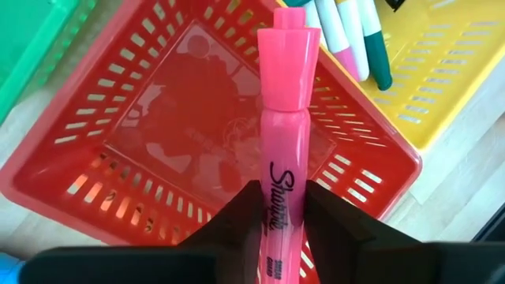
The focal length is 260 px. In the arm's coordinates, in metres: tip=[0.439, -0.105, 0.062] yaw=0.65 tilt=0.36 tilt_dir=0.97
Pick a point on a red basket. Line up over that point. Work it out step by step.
Red basket: pixel (103, 169)
Where the gripper would land: (237, 152)
Offset right in the picture ≈ -0.076 m
Offset up in the picture ≈ 0.001 m
Picture right, in the arm's axes = (cos(yaw), sin(yaw)) = (cos(0.65), sin(0.65)) = (0.796, 0.605)
Picture up, in the arm's axes = (-sin(yaw), cos(yaw)) = (-0.605, 0.796)
Move = offset right × picture right + offset up × picture up = -0.076 × (0.796, 0.605) + 0.001 × (-0.605, 0.796) = (-0.061, -0.045) m
Target = tip + move = (0.439, -0.105) + (-0.061, -0.045) = (0.378, -0.150) m
Distance to move = √((-0.061)² + (-0.045)²) = 0.076 m
Lined up already (within 0.02 m)? 0.076 ≥ 0.02, so no
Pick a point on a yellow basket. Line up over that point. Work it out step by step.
Yellow basket: pixel (450, 72)
Where the gripper would land: (237, 152)
Offset right in the picture ≈ 0.117 m
Offset up in the picture ≈ 0.051 m
Picture right, in the arm's axes = (cos(yaw), sin(yaw)) = (cos(0.65), sin(0.65)) = (0.796, 0.605)
Picture up, in the arm's axes = (-sin(yaw), cos(yaw)) = (-0.605, 0.796)
Move = offset right × picture right + offset up × picture up = 0.117 × (0.796, 0.605) + 0.051 × (-0.605, 0.796) = (0.062, 0.111) m
Target = tip + move = (0.439, -0.105) + (0.062, 0.111) = (0.501, 0.006) m
Distance to move = √(0.062² + 0.111²) = 0.127 m
Lined up already (within 0.02 m)? 0.127 ≥ 0.02, so no
